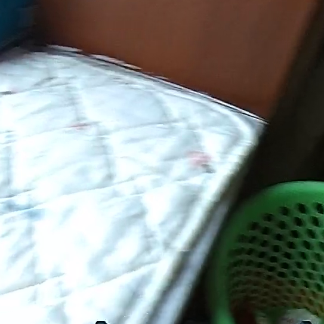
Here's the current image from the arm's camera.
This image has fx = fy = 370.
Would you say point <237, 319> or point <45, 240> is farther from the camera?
Point <237, 319>.
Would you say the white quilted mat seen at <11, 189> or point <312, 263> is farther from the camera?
Point <312, 263>.
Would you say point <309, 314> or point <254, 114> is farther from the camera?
Point <309, 314>.
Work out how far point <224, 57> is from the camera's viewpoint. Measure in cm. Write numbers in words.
Thirty-five centimetres.
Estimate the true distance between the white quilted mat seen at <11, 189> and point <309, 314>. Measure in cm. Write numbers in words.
Forty-six centimetres.
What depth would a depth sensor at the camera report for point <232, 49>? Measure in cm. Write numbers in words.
Thirty-four centimetres.
